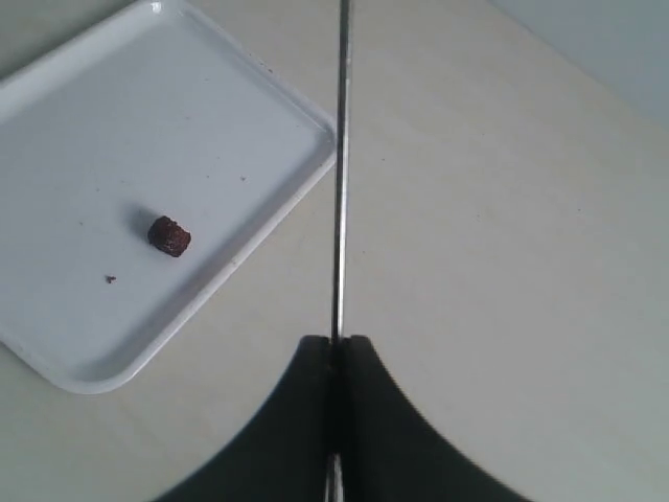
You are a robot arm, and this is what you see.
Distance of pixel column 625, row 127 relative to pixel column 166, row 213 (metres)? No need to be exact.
0.45 m
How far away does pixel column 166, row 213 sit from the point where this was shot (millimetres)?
346 mm
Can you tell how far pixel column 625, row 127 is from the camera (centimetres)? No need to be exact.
52 cm
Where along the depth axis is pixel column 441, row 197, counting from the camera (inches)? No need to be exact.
17 in
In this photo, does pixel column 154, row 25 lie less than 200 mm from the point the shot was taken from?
nope
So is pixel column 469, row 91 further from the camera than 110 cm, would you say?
nope
